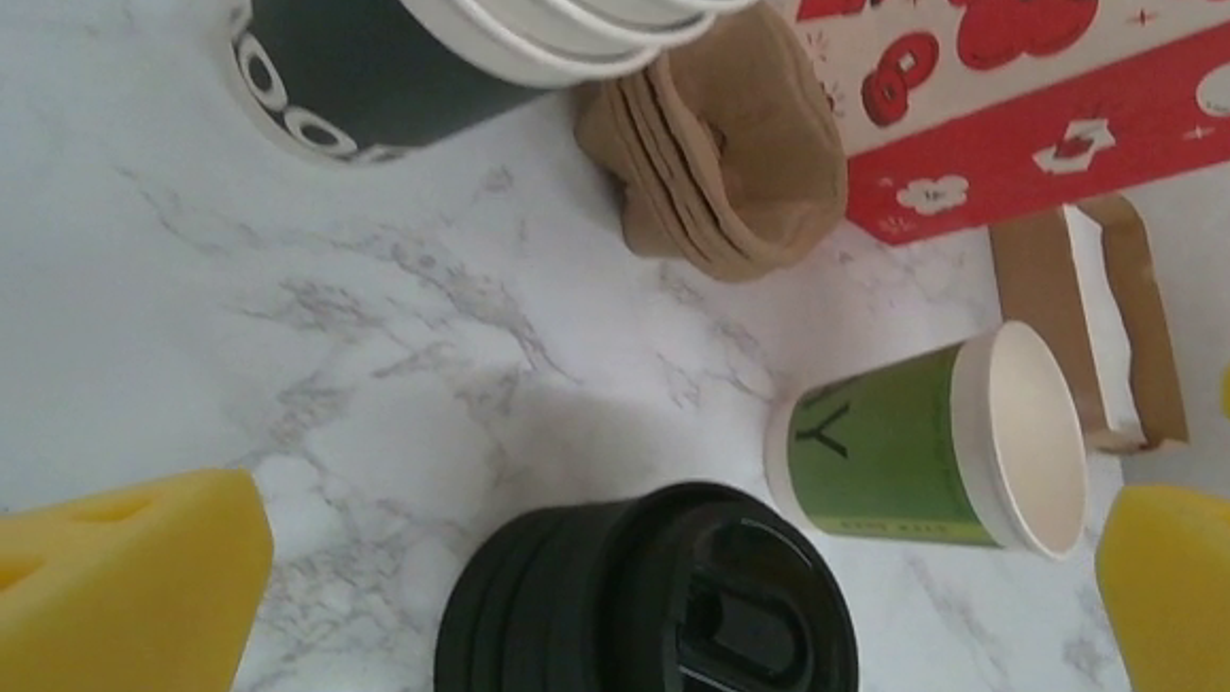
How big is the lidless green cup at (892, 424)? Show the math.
True size ≈ 12.8 cm
Edges: (776, 412), (1083, 445)
Apparent size = √((1083 - 776)² + (445 - 412)²) = 309 px
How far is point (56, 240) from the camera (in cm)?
19.5
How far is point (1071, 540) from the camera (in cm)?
31.1
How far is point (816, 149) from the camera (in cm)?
34.7
